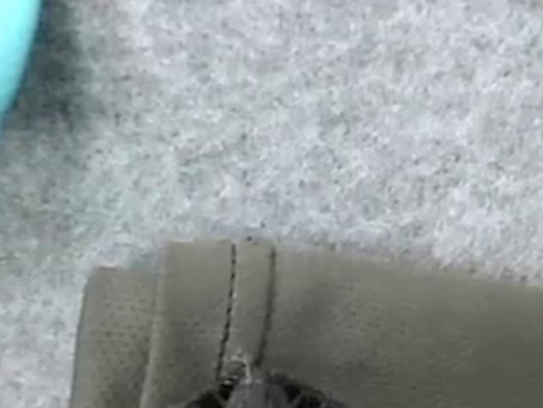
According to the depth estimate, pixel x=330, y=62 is 14 cm from the camera.
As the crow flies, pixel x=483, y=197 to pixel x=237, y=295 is 5 cm.
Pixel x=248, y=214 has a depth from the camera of 13 cm.
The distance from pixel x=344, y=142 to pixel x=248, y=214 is 2 cm.
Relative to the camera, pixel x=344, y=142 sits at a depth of 13 cm.
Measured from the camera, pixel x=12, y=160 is 13 cm away.
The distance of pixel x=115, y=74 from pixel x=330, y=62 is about 4 cm.
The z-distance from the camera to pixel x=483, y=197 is 13 cm.
